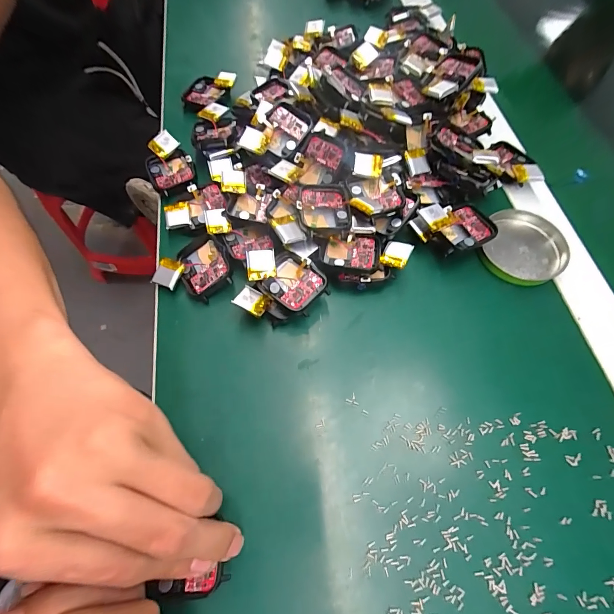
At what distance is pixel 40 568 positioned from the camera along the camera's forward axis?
116 mm

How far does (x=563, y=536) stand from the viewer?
0.579 ft

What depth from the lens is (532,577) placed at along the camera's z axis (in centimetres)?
16.8

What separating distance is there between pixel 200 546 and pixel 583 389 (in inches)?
9.63

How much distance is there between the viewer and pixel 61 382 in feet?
0.507

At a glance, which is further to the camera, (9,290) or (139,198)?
(139,198)

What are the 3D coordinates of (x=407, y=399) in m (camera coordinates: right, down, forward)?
(0.065, 0.060, 0.212)

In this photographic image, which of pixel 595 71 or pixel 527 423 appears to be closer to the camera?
pixel 527 423

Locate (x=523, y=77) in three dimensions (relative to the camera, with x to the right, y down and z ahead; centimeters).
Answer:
(71.3, -74.8, 112.2)

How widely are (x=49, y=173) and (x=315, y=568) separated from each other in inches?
28.36

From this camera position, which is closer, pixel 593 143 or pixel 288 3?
pixel 288 3

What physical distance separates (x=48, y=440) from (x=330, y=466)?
0.138m

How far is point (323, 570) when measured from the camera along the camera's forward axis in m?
0.172

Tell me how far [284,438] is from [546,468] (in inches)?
6.21

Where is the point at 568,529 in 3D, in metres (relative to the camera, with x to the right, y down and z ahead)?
(0.146, 0.125, 0.178)

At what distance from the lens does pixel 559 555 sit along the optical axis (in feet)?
0.564

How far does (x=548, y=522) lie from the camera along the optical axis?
0.588 feet

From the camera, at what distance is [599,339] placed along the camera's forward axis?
0.761ft

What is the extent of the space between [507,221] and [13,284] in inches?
13.61

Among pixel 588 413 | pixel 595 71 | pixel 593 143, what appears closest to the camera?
pixel 588 413

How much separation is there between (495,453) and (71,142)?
2.313 ft

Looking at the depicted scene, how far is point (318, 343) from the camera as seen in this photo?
0.232m

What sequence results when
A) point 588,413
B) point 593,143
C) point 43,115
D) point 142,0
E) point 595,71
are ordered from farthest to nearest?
point 593,143, point 595,71, point 142,0, point 43,115, point 588,413
